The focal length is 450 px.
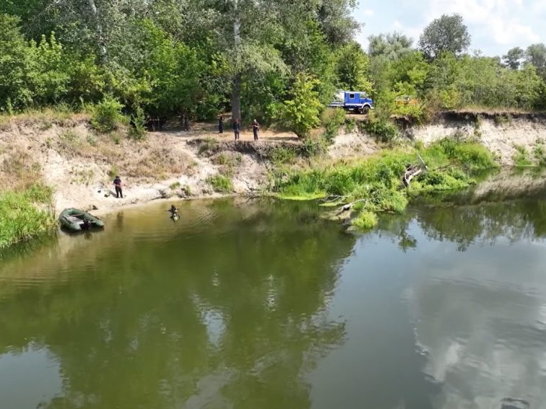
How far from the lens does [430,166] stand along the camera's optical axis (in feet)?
117

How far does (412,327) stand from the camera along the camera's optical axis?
14399 millimetres

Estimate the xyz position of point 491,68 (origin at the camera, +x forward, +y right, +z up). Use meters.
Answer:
(50.63, 25.42, 15.88)

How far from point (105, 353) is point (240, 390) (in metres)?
4.61

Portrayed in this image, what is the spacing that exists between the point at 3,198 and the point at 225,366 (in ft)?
57.9

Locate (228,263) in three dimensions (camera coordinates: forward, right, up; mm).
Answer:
(19834, -1953, -2625)

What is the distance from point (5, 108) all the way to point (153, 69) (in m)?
10.8

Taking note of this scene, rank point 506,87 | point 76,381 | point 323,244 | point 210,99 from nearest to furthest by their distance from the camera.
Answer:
point 76,381 < point 323,244 < point 210,99 < point 506,87

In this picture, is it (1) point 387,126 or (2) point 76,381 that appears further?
(1) point 387,126

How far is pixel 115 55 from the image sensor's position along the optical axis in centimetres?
3445

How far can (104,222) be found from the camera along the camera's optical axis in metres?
25.8

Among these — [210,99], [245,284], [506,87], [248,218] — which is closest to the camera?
[245,284]

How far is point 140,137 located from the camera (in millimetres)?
32616

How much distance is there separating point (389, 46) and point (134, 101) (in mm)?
53438

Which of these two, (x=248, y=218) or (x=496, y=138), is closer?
(x=248, y=218)

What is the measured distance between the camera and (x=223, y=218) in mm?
26339

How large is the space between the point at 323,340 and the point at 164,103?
91.6 feet

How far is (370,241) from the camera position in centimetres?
2231

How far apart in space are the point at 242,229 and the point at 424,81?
115 ft

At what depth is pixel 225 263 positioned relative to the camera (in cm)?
1982

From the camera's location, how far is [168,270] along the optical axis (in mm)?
19201

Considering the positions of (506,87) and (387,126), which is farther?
(506,87)

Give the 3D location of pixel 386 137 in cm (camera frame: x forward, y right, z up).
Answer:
(3922, 1015, 598)
